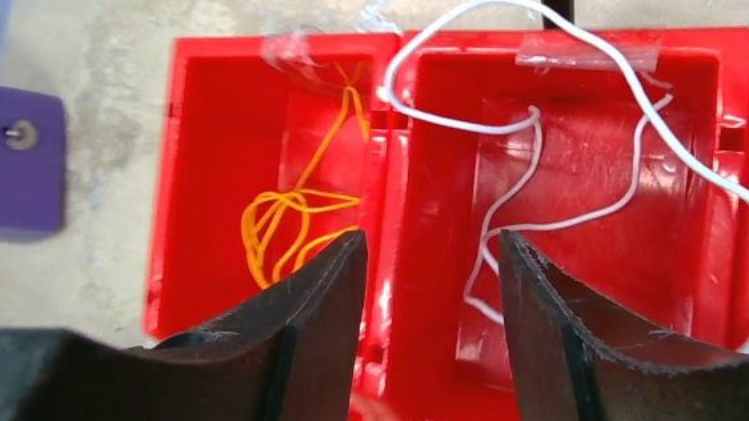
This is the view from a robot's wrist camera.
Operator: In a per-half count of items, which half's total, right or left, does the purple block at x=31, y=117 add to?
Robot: Left.
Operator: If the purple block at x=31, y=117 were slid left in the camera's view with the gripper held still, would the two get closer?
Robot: No.
